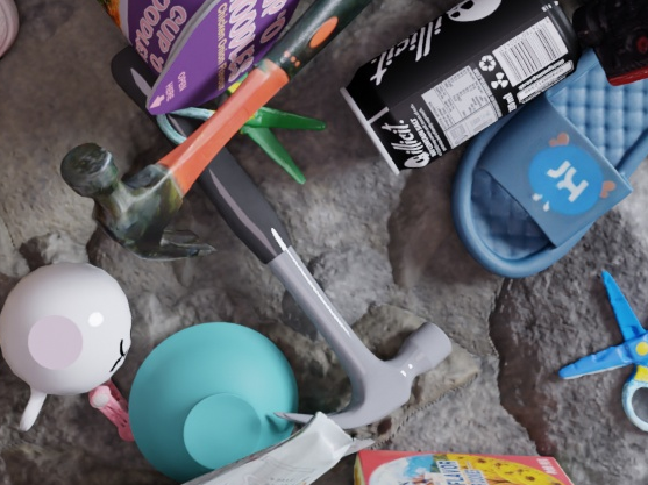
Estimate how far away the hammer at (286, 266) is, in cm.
73.8
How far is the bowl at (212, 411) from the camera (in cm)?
73.8
